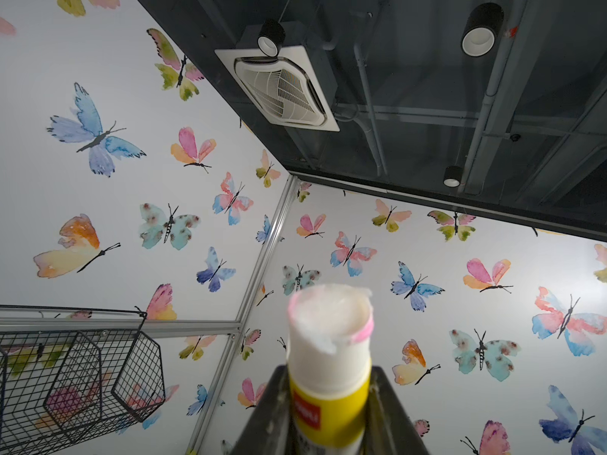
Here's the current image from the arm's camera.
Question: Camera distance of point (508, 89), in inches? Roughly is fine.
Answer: About 68 inches.

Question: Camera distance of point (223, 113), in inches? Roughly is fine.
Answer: About 28 inches.

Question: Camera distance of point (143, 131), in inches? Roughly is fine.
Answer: About 22 inches.

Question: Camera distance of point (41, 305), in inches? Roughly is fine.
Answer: About 19 inches.

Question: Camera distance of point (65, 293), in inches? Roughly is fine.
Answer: About 20 inches.

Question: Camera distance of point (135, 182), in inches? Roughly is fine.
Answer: About 22 inches.

